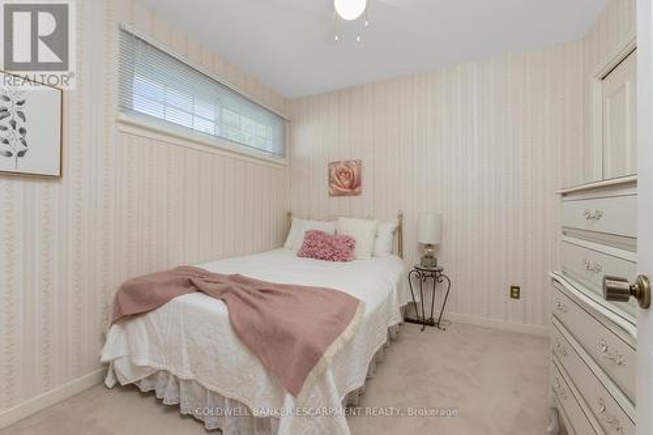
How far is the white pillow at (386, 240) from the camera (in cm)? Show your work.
Endpoints: (388, 220), (381, 257)
True span ≈ 38.0 cm
Span in pixels = sqrt((388 - 381)^2 + (257 - 220)^2) = 38 px
Focal length ≈ 290 px
Depth = focal length * true span / span in pixels = 290 * 38.0 / 38 = 290.0 cm
